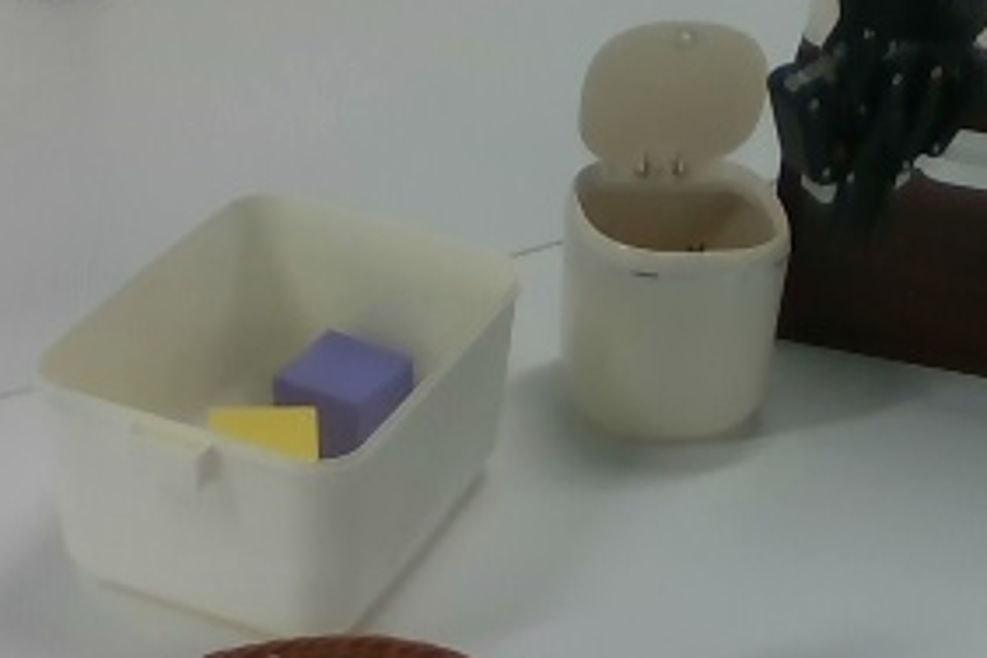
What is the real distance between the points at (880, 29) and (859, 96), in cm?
3.7
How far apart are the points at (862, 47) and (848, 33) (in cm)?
0.9
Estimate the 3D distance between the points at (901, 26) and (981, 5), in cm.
3.8
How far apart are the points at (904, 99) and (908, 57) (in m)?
0.026
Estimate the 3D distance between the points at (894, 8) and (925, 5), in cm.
1.5
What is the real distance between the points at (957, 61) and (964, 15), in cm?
6.3
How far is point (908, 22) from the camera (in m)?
0.967
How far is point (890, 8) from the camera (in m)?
0.966
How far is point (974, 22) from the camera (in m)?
0.976
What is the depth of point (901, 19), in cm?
96.7
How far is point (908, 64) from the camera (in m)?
1.011
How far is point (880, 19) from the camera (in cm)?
97.2
